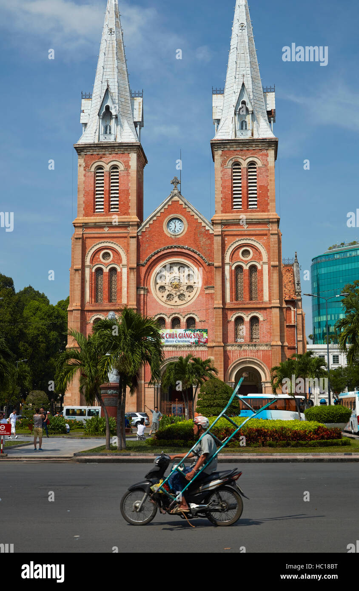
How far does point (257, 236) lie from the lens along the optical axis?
2074 inches

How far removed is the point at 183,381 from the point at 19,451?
19604 mm

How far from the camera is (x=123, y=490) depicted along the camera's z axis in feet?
47.1

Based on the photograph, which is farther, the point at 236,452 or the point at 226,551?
the point at 236,452

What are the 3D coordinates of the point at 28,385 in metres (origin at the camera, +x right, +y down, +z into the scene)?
(-10.98, 6.53, 48.03)

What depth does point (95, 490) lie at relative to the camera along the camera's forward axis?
14.5 metres

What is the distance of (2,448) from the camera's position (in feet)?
82.8

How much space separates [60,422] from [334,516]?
33465mm

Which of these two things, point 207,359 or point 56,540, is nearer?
point 56,540

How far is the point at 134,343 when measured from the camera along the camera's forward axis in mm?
25266

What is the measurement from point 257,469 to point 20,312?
182ft

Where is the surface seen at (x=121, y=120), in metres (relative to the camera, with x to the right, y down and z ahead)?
(-5.00, -15.01, 56.59)

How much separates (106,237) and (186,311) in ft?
29.3

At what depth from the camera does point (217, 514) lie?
10141 mm

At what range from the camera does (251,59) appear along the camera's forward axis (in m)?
56.6

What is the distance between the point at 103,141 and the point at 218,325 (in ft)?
61.0

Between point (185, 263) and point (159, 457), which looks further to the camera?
point (185, 263)

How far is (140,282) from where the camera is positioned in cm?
5334

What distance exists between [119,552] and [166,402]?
44607mm

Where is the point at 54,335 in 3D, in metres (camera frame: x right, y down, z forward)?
(-13.52, 4.31, 71.69)

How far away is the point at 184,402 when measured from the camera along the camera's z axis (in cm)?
4847

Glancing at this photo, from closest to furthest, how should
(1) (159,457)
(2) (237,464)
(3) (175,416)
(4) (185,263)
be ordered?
(1) (159,457)
(2) (237,464)
(3) (175,416)
(4) (185,263)

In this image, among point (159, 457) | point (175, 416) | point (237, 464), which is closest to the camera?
point (159, 457)
